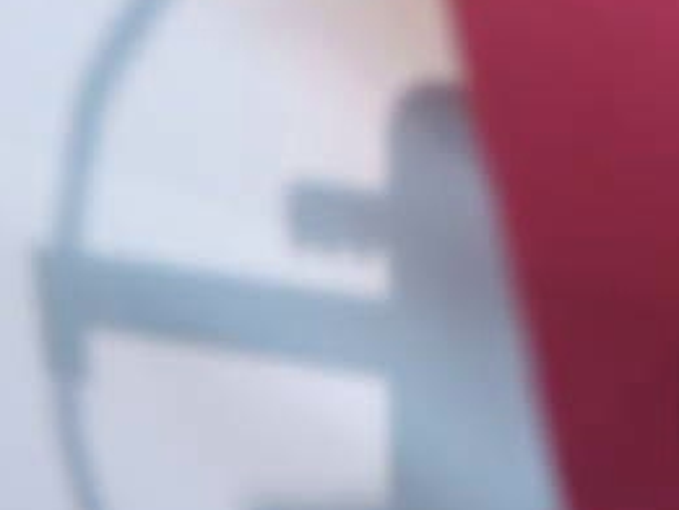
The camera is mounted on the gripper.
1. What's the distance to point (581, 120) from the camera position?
Estimated at 3 in.
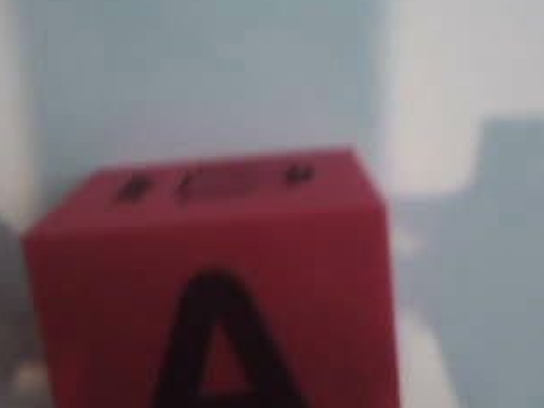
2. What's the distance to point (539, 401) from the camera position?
Estimated at 7 in.
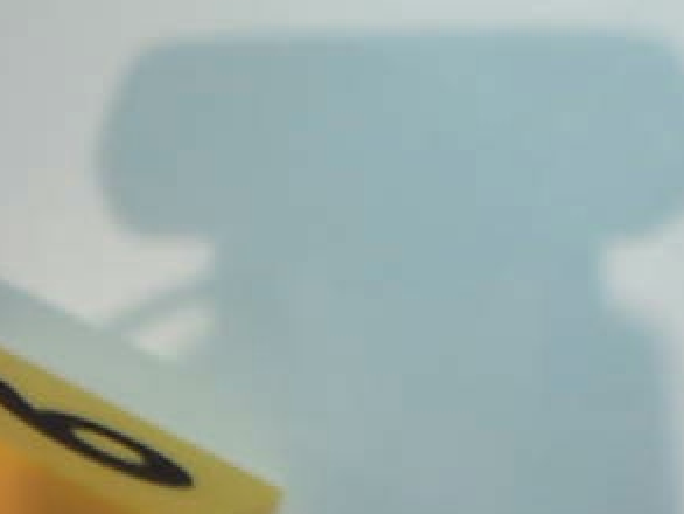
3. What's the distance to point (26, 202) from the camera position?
Estimated at 6 in.
